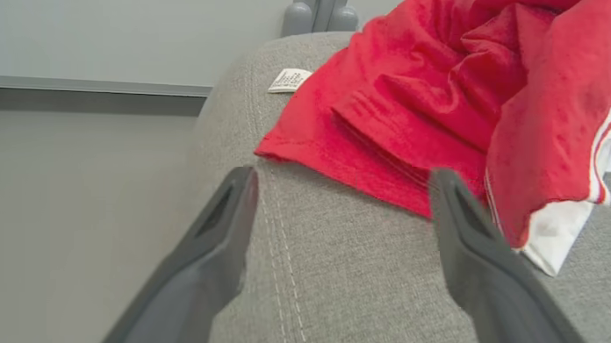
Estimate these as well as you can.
distance camera to the spot at (3,126): 24.9 inches
greater camera distance (the spot at (33,6), the spot at (399,177)): the spot at (33,6)
the spot at (448,3) depth (from camera): 12.5 inches
real distance the spot at (448,3) to the spot at (53,45): 20.1 inches
the spot at (264,3) camera distance: 22.8 inches
lens-to-spot at (53,45) distance: 22.4 inches
measured depth of the spot at (473,169): 8.7 inches
